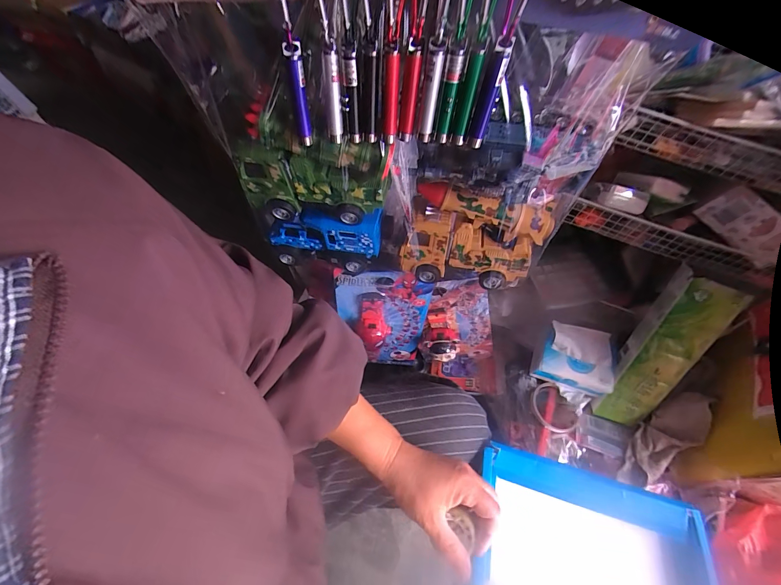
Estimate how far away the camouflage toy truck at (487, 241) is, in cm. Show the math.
Edges: (407, 237), (549, 236)
Actual size ≈ 15.8 cm
Size in the image = √((549 − 407)² + (237 − 236)²) = 142 px
Focal length ≈ 340 px
Distance = focal length × actual size ÷ size in the image = 340 × 15.8 ÷ 142 = 37.8 cm
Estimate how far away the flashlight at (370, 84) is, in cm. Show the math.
Edges: (371, 37), (370, 143)
Actual size ≈ 7.8 cm
Size in the image = √((371 − 370)² + (143 − 37)²) = 106 px
Distance = focal length × actual size ÷ size in the image = 340 × 7.8 ÷ 106 = 25.0 cm
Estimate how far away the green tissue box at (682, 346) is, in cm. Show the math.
Edges: (715, 281), (614, 422)
Actual size ≈ 27.1 cm
Size in the image = √((715 − 614)² + (422 − 281)²) = 173 px
Distance = focal length × actual size ÷ size in the image = 340 × 27.1 ÷ 173 = 53.3 cm
